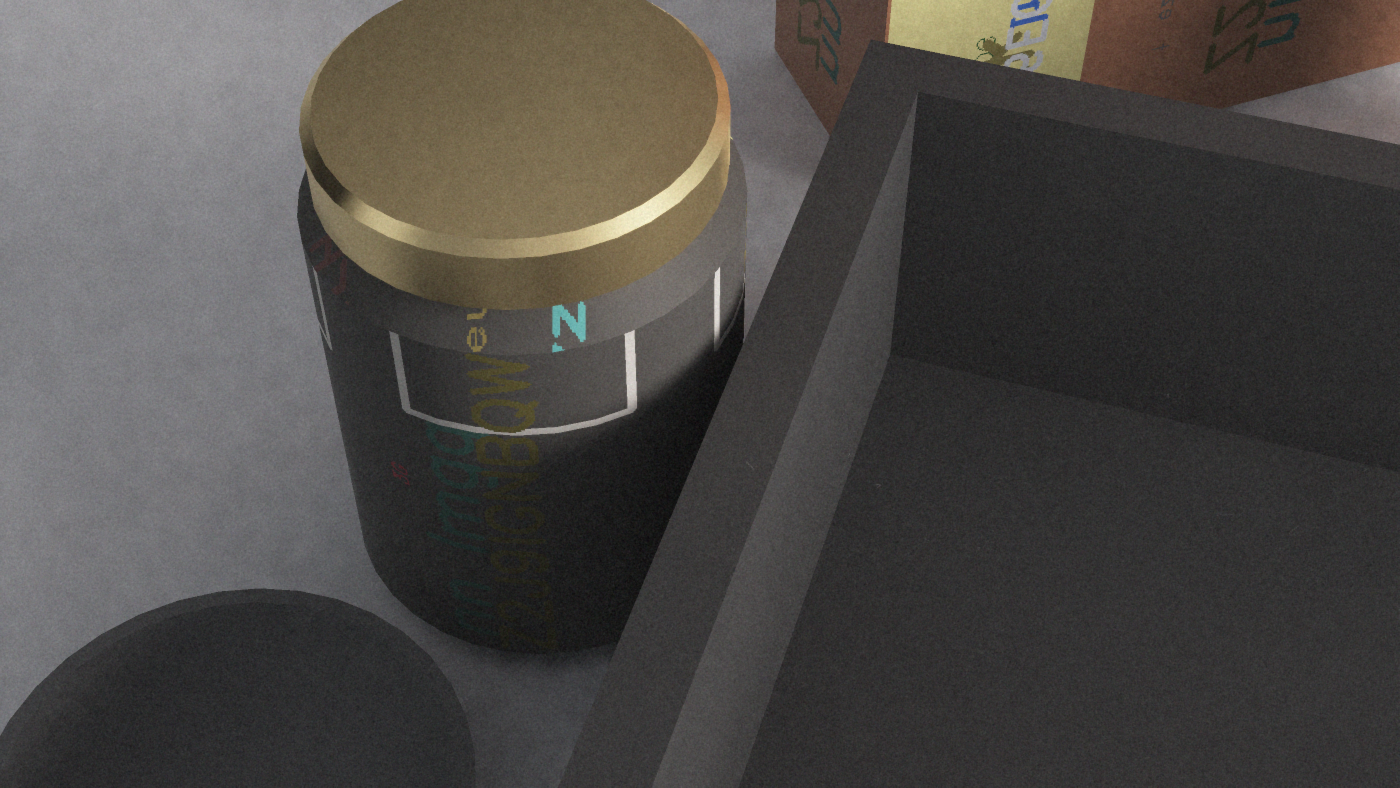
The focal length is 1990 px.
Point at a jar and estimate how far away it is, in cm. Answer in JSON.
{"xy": [522, 299], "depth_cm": 30.3}
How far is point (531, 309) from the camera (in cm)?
30.7
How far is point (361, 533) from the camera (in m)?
0.395
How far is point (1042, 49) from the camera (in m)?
0.443
